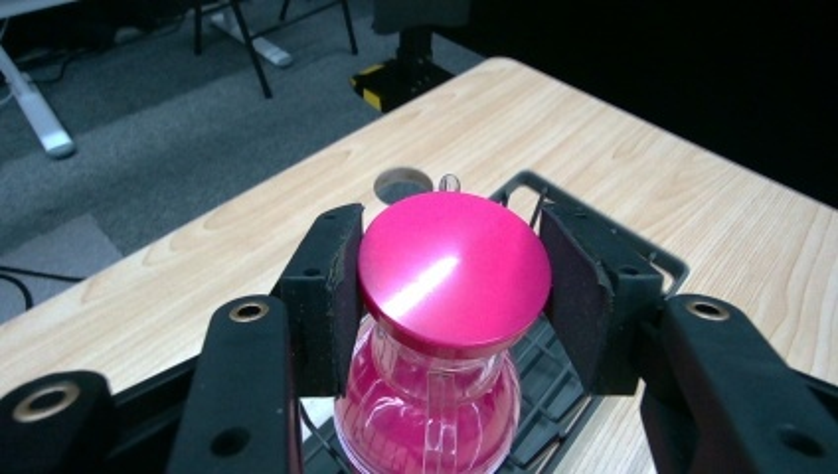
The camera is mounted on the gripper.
how wide the round pink lid is in centimeters?
3.8 cm

what is distance of the round pink lid to the camera
[centimeters]
8.7 cm

